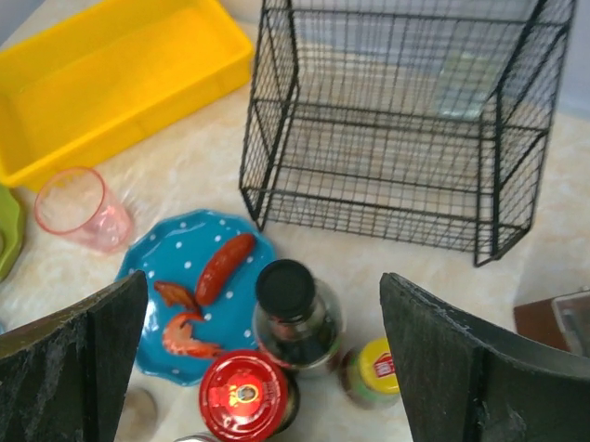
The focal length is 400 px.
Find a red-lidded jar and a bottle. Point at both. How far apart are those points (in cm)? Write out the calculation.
Red-lidded jar: at (249, 396), depth ~ 28.9 cm
Bottle: at (298, 322), depth ~ 21.4 cm
Difference across the image ~ 7.8 cm
Depth difference = 28.9 - 21.4 = 7.5 cm
Total distance = sqrt(difference across the image**2 + depth difference**2) = sqrt(7.8**2 + 7.5**2) = 10.8 cm
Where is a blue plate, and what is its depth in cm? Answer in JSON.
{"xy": [176, 248], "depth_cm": 48.6}
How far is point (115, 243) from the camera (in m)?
0.497
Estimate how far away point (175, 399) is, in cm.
42.6
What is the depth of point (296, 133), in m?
0.542
